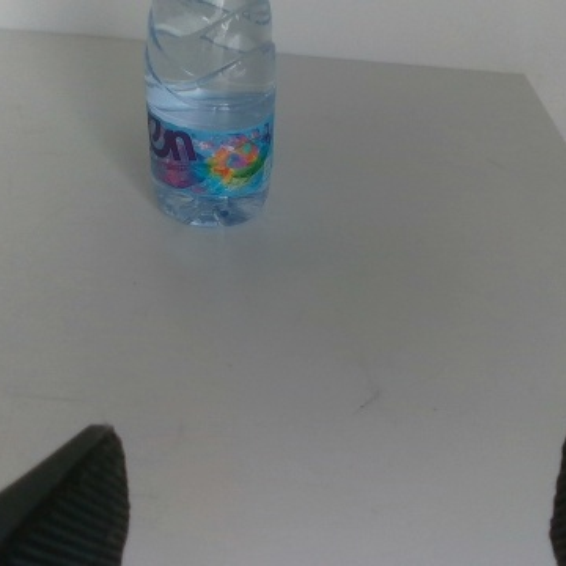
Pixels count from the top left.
Which way should you move, and how far in each direction, so you point directly at the bottle @ 211,128 in mm? Count right and up as positive. -53, +26
What is the depth value of the bottle @ 211,128 in mm? 340
